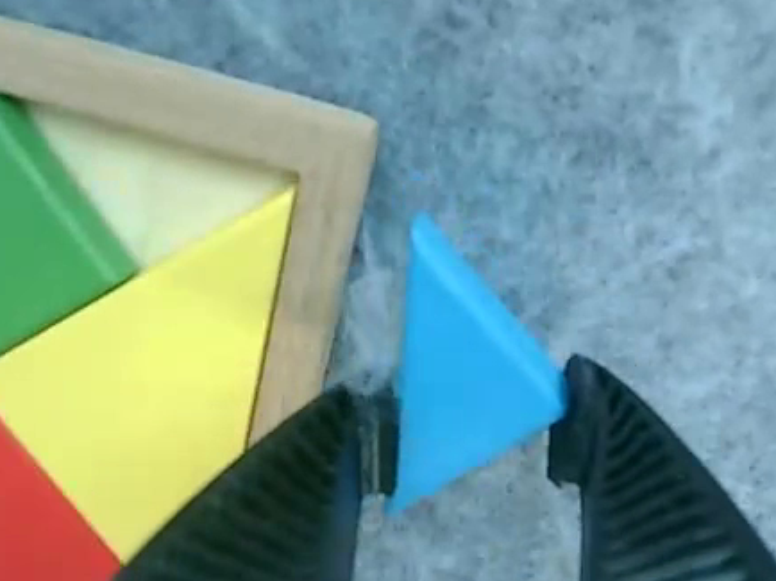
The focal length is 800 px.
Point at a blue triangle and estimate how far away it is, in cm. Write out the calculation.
Location: (481, 388)
Opposite edges: (403, 362), (560, 374)
Apparent size = √((560 − 403)² + (374 − 362)²) = 157 px
Physical size ≈ 2.3 cm
Depth = focal length × physical size ÷ apparent size = 800 × 2.3 ÷ 157 = 11.7 cm
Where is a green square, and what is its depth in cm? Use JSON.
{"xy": [0, 245], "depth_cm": 13.2}
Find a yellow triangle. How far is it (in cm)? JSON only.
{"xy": [127, 399], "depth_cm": 14.0}
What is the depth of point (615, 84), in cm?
13.0
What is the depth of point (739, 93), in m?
0.13
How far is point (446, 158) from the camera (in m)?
0.14
